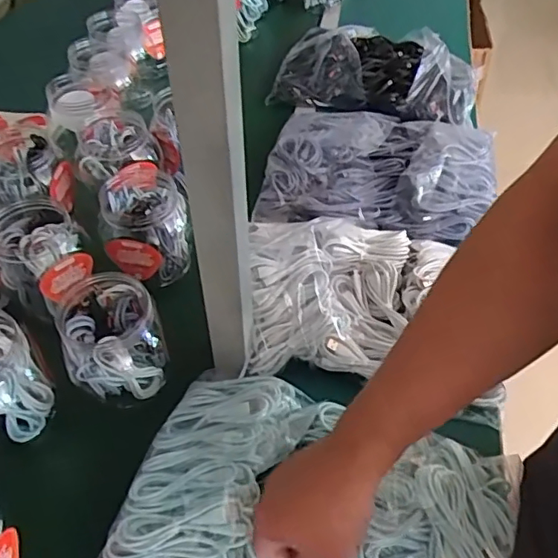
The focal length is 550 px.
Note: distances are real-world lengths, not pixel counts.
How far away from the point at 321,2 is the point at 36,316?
0.973 meters

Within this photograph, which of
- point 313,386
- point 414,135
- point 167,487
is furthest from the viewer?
point 414,135

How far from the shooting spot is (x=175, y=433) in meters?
0.561

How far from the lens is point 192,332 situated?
839 millimetres

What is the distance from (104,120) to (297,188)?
29.8 centimetres

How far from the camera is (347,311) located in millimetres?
695

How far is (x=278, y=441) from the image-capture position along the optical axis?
56.8cm

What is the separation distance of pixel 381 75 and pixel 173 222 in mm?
559

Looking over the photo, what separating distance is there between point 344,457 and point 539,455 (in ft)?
1.315

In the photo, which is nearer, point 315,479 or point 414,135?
point 315,479

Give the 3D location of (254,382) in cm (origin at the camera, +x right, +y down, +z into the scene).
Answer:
(-2.7, 11.4, 60.5)

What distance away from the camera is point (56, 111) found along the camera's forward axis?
0.805 m

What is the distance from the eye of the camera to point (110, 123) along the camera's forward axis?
779mm

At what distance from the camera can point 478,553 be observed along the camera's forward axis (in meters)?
0.481

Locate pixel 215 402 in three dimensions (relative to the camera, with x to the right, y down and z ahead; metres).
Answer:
(-0.067, 0.131, 0.584)

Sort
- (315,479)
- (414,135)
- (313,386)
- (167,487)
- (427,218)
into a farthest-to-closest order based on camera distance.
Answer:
(414,135), (427,218), (313,386), (167,487), (315,479)

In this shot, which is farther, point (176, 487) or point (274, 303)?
point (274, 303)

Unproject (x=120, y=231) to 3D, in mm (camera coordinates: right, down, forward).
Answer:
(-187, -57, 651)

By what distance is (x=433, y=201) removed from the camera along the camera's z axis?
2.525ft

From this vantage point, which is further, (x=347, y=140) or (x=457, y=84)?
(x=457, y=84)

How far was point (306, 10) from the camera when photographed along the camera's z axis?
1.308m

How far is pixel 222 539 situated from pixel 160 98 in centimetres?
60.4

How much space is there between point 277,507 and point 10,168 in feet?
1.858
